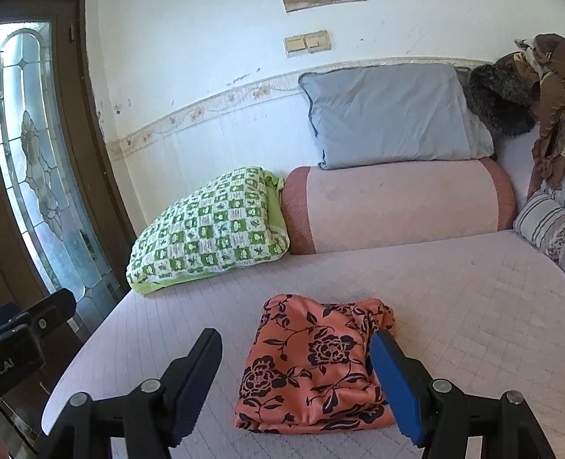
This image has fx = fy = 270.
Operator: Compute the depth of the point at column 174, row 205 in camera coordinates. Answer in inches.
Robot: about 35.7 in
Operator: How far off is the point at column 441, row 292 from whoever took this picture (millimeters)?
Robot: about 511 mm
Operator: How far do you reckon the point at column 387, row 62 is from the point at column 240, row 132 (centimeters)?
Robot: about 67.3 cm
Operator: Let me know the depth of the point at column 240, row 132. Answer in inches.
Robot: about 42.8 in
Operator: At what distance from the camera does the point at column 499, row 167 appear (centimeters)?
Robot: about 73.6 cm
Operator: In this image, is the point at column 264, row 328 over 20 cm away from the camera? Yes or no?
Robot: yes
